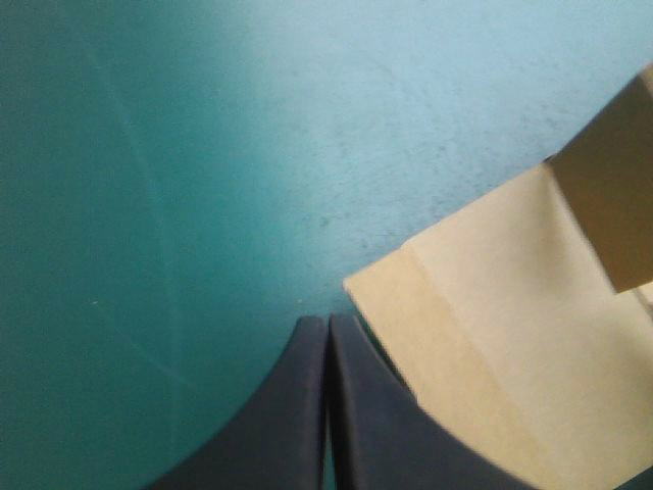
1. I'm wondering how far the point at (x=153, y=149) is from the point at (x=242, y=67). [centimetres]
They're about 9.2 centimetres apart.
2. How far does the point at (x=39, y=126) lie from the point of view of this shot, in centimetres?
About 37.6 centimetres.
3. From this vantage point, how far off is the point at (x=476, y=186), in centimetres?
Looks like 37.4 centimetres.
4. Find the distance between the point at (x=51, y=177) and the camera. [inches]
The camera is 14.5 inches from the point at (x=51, y=177).
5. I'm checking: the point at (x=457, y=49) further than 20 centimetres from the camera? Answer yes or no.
Yes.
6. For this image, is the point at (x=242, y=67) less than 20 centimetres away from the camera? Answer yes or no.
No.
